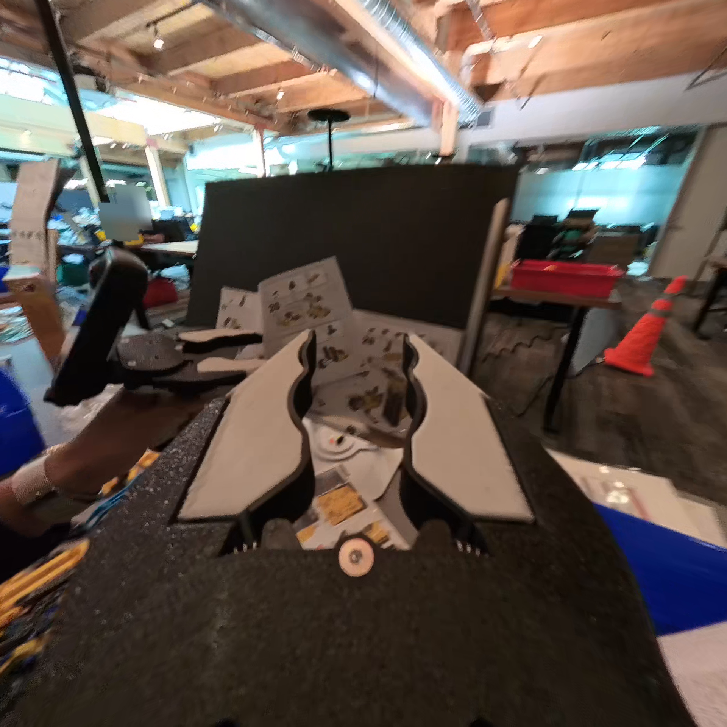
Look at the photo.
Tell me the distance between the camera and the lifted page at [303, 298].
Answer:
341 mm.
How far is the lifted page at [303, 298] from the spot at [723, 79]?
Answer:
7301 mm.
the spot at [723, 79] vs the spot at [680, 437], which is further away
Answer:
The spot at [723, 79].
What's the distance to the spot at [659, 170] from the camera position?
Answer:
4866 mm.
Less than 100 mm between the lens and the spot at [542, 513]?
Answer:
Yes.
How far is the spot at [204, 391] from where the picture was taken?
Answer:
280 mm.
